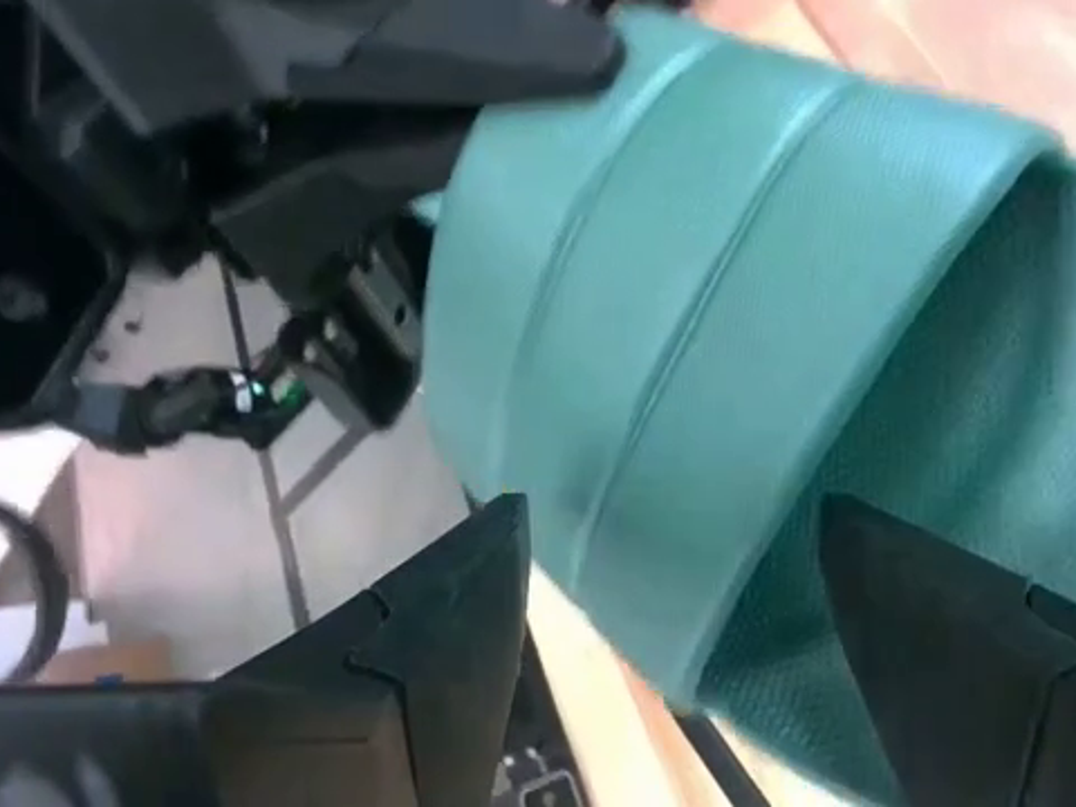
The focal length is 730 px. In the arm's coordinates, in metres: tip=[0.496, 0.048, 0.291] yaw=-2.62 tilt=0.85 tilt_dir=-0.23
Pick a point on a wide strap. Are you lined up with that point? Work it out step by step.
Wide strap: pixel (693, 337)
Where the gripper would land if lowered straight down: (693, 523)
Offset right in the image: about 0.009 m
Offset up in the image: about 0.025 m
Image right, in the arm's axes = (cos(yaw), sin(yaw)) = (cos(-2.62), sin(-2.62)) = (-0.867, -0.498)
Image up, in the arm's axes = (-sin(yaw), cos(yaw)) = (0.498, -0.867)
Move = offset right * image right + offset up * image up = 0.009 * (-0.867, -0.498) + 0.025 * (0.498, -0.867) = (0.005, -0.026) m
Target = tip + move = (0.496, 0.048) + (0.005, -0.026) = (0.501, 0.022) m
Length of the move = sqrt(0.005^2 + (-0.026)^2) = 0.026 m
Lined up (within 0.02 m)? 0.026 >= 0.02, so no
